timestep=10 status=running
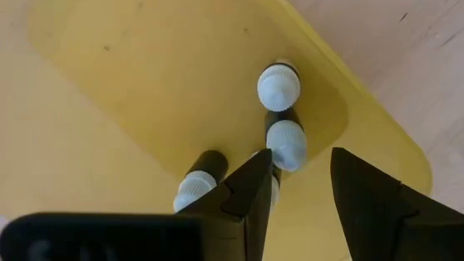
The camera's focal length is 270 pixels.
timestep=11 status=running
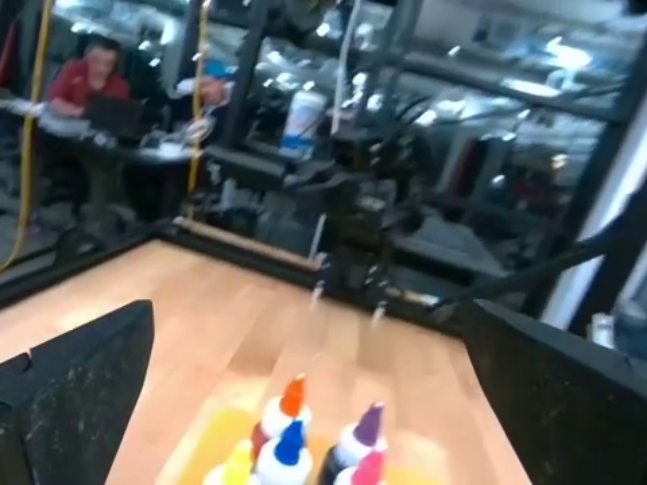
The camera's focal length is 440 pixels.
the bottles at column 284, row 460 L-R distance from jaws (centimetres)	left 0.3
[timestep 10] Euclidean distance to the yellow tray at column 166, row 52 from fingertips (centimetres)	8.6
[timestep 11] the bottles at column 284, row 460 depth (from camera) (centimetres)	23.5
